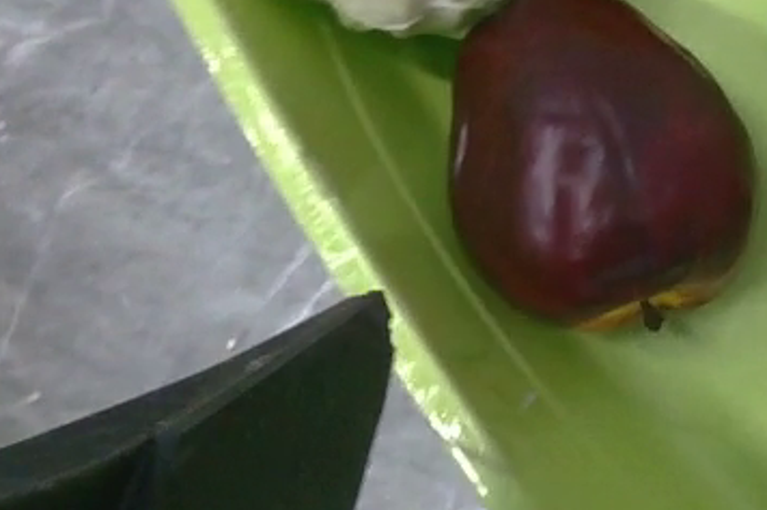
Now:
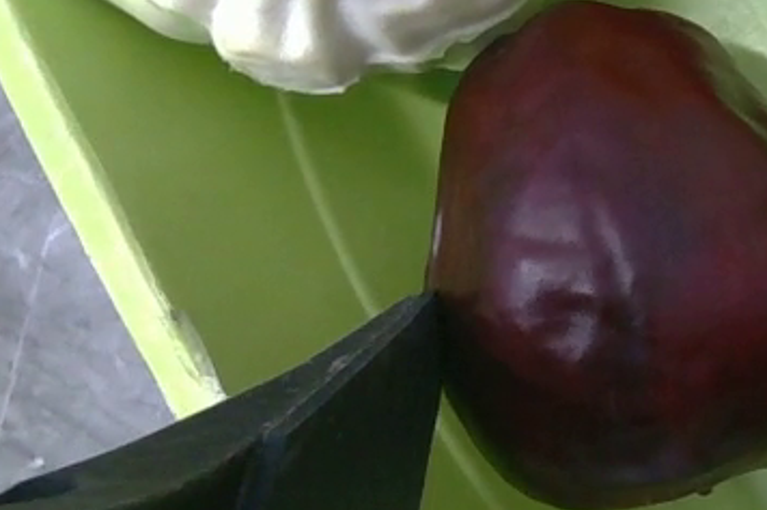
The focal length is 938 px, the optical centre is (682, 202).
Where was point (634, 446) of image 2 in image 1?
[635, 235]
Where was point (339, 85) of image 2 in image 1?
[406, 22]
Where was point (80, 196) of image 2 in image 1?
[232, 72]
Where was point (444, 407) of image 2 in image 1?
[468, 263]
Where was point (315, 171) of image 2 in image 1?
[362, 100]
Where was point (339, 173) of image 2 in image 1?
[377, 105]
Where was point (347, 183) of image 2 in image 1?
[383, 114]
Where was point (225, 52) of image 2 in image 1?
out of view
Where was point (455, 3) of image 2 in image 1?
out of view
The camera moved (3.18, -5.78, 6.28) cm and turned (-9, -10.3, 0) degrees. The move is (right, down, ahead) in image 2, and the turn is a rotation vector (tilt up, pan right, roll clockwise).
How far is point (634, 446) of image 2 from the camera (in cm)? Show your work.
Match in image 1: (635, 235)
Lens distortion: small
With the camera's turn undone = (635, 235) rotated by (9, 10.3, 0) degrees = (805, 86)
Shift in y = 86 - 446 = -360 px
Pixels from centre = 86 - 202 = -116 px
Depth = (focal length × move down - pixels from centre × move ahead) / shift = (938 × (-5.78) - (-116) × 6.28) / (-360) = (-5421.64 - (-728.48)) / (-360) = -4693.16 / (-360) = 13.0 cm
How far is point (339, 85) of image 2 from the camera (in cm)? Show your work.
Match in image 1: (406, 22)
Lens distortion: small
With the camera's turn undone = (406, 22) rotated by (9, 10.3, 0) degrees = (574, -128)
Shift in x = 574 - 339 = 235 px
Pixels from centre = 574 - 682 = -108 px
Depth = (focal length × move right - pixels from centre × move ahead) / shift = (938 × 3.18 - (-108) × 6.28) / 235 = (2982.84 - (-678.24)) / 235 = 3661.08 / 235 = 15.6 cm
